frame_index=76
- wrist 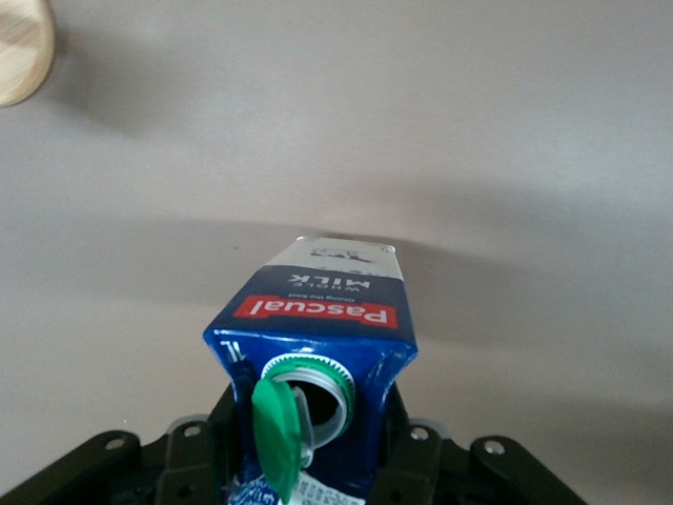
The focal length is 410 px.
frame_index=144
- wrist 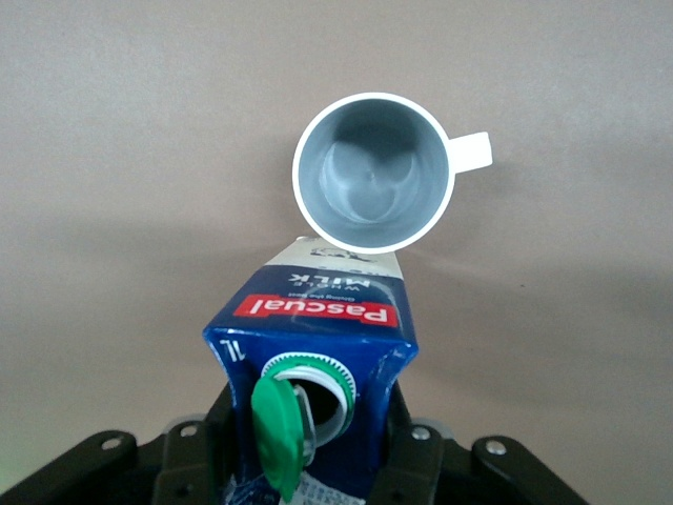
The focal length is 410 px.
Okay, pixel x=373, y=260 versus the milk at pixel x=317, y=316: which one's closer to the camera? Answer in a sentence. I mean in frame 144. Comparing pixel x=373, y=260 with the milk at pixel x=317, y=316, the nearer to the camera is the milk at pixel x=317, y=316.
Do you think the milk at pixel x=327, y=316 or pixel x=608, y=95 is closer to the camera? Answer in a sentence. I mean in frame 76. Comparing the milk at pixel x=327, y=316 with pixel x=608, y=95, the nearer to the camera is the milk at pixel x=327, y=316.
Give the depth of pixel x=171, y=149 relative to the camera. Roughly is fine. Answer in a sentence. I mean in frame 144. The camera sees pixel x=171, y=149 at a depth of 12 inches.
